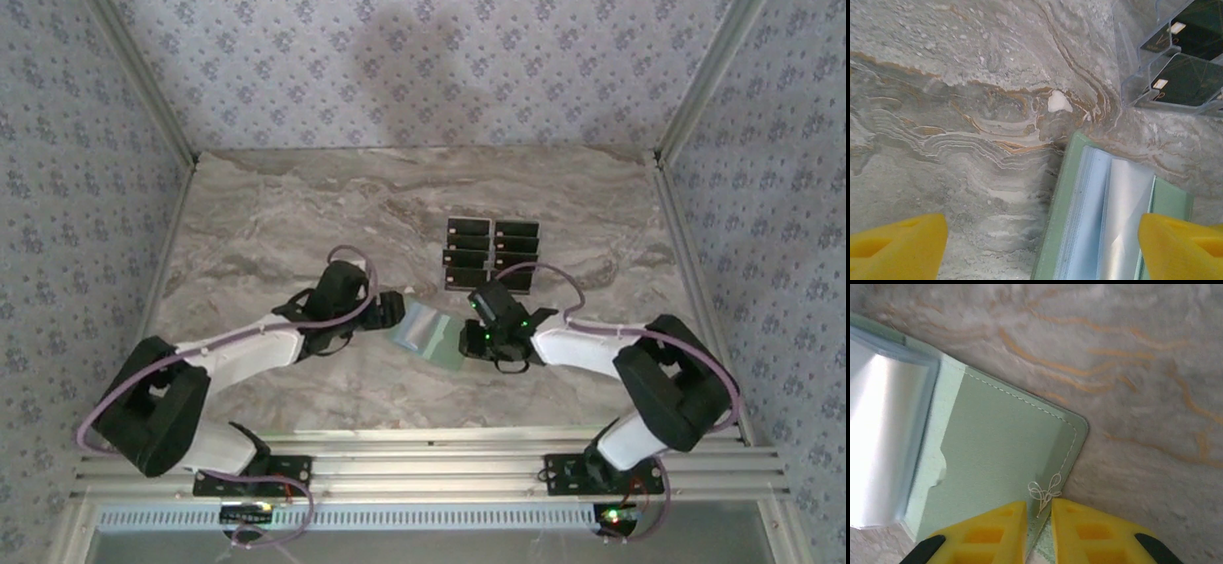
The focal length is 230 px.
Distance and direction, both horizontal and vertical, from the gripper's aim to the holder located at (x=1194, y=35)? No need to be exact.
12 cm right, then 7 cm up.
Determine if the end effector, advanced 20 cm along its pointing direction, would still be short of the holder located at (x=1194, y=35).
No.
